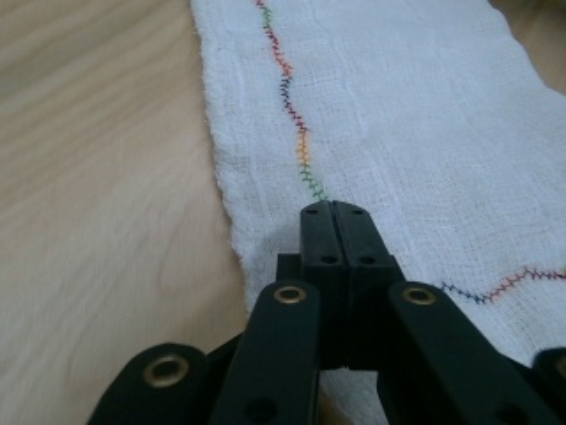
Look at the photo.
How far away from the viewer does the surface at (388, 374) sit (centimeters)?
7.1 centimeters
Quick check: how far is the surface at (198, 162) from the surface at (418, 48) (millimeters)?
117 millimeters
